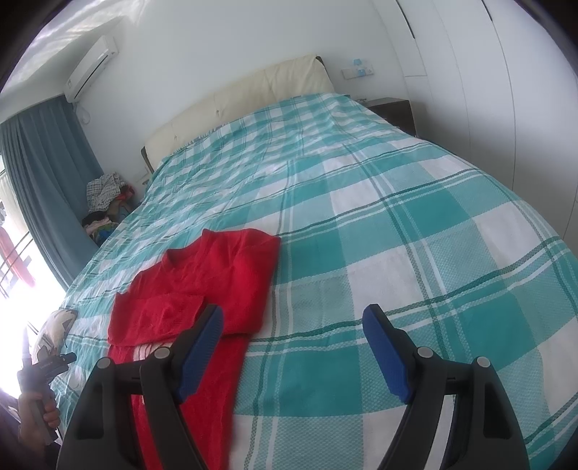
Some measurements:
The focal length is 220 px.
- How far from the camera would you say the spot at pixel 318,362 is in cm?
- 19.1 cm
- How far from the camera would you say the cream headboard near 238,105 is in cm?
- 134.9 cm
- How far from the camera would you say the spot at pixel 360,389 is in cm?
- 15.4 cm
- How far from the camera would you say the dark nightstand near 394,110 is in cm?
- 120.2 cm
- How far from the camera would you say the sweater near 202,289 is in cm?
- 32.9 cm
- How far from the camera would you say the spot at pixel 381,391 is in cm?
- 14.4 cm
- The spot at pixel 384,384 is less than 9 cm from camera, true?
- no
